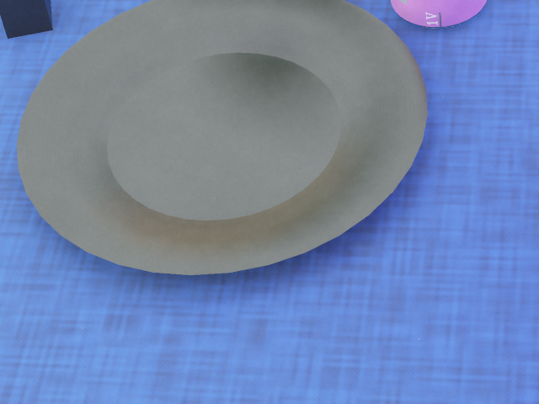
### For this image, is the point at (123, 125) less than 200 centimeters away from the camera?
Yes.

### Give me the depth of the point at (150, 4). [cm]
114.5 centimeters.

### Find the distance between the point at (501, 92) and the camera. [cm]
106.9 centimeters.

